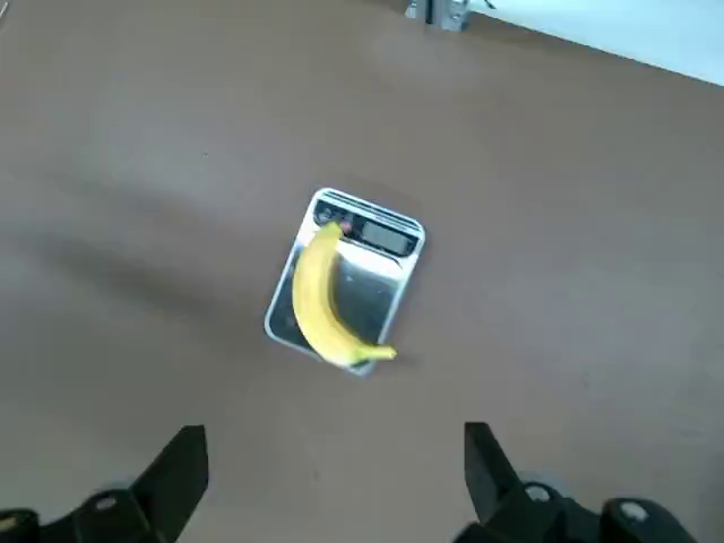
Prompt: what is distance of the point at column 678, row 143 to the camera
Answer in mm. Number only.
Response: 538

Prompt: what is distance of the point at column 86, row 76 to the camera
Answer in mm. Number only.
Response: 619

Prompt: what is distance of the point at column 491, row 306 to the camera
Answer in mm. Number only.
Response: 550

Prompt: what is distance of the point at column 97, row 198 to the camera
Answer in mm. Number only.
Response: 608

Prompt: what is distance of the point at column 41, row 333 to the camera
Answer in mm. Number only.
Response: 607

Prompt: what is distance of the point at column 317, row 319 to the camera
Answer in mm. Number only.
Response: 504

